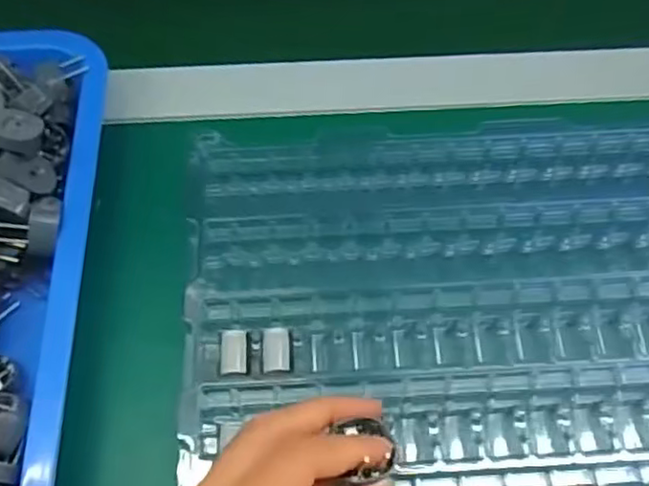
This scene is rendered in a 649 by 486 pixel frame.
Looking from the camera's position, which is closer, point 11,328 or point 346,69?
point 11,328

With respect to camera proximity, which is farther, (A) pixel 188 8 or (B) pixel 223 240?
(A) pixel 188 8

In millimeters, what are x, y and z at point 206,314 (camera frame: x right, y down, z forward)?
(-57, 35, 312)

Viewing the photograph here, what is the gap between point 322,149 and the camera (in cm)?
35.7

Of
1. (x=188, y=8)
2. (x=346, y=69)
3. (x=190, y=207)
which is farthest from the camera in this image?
(x=188, y=8)

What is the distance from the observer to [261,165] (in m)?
0.35

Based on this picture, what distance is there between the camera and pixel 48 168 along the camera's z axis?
334 millimetres

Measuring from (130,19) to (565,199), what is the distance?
1450mm

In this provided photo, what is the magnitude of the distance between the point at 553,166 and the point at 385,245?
10.7cm

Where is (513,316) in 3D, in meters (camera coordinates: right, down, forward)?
(0.093, 0.036, 0.314)

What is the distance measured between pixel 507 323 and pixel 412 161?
10.4cm

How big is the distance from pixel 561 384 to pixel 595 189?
111 millimetres

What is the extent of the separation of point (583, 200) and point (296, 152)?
157 mm

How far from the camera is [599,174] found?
350 mm

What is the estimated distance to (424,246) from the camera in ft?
1.09

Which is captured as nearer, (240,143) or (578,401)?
(578,401)

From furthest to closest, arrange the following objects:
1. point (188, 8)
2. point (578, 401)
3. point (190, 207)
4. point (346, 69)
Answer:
1. point (188, 8)
2. point (346, 69)
3. point (190, 207)
4. point (578, 401)

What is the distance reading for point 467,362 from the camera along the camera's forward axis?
0.999ft

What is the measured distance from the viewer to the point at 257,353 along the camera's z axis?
1.002 ft

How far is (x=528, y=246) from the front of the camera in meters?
0.33

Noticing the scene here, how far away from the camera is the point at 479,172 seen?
35.2cm

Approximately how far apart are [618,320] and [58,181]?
292 millimetres

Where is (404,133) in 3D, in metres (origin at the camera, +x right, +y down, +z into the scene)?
(0.044, -0.061, 0.355)
